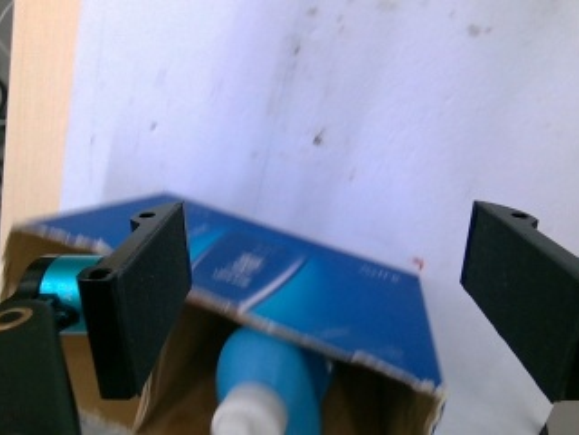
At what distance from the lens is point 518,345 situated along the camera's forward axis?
0.083 meters

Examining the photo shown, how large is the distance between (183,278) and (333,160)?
253 mm

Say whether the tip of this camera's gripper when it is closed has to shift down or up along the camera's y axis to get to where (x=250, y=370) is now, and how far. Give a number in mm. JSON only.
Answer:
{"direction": "down", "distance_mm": 68}

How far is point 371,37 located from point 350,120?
6.7 centimetres

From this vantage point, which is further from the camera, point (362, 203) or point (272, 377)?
point (362, 203)

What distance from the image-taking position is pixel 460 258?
329 millimetres

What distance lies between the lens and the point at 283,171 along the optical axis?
34.9cm

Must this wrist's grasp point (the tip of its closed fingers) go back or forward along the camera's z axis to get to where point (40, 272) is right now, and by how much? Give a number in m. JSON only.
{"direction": "back", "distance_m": 0.036}

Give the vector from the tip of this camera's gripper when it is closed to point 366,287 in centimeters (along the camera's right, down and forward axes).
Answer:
(4.4, 4.2, 16.3)

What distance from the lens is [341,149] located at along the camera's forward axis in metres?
0.334

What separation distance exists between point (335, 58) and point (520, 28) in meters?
0.138

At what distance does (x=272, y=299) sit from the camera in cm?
21.9

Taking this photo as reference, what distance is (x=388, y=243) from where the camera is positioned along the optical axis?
340 millimetres

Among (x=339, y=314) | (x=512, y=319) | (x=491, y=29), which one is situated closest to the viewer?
(x=512, y=319)

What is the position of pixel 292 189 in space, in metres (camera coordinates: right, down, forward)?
(0.003, -0.025, 0.350)

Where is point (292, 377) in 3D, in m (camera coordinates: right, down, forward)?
(0.001, 0.080, 0.195)

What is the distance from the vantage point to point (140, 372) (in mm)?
77

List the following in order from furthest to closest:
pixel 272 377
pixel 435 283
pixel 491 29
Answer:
pixel 435 283 → pixel 491 29 → pixel 272 377

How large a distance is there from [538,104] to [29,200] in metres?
0.502

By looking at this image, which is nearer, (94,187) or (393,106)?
(393,106)

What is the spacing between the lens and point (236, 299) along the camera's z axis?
0.208 m

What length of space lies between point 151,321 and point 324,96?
28.2 cm

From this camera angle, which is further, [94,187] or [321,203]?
[94,187]

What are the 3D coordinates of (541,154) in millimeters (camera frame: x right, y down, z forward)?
(196, -48, 300)

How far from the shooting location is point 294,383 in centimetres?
19.5

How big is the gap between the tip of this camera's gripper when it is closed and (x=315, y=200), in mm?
235

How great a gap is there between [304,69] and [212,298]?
8.40 inches
